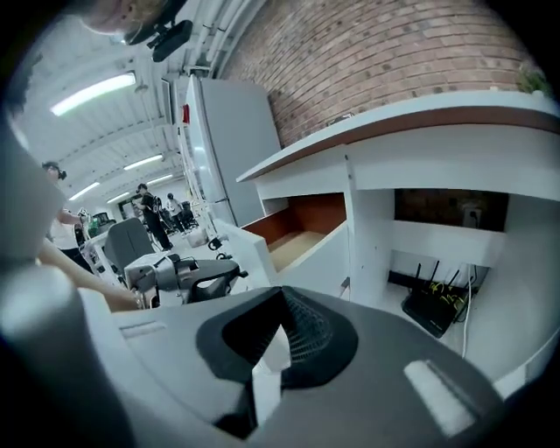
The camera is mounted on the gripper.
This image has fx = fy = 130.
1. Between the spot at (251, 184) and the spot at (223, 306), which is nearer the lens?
spot at (223, 306)
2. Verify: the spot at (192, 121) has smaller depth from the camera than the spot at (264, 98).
Yep.
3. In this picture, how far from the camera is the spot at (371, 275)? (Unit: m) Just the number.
0.334
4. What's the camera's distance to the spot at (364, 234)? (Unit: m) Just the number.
0.250
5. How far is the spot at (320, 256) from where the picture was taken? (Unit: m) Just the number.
0.189
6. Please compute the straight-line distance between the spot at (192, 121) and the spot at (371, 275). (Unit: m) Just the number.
1.172
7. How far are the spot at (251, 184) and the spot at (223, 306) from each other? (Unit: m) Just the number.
0.781
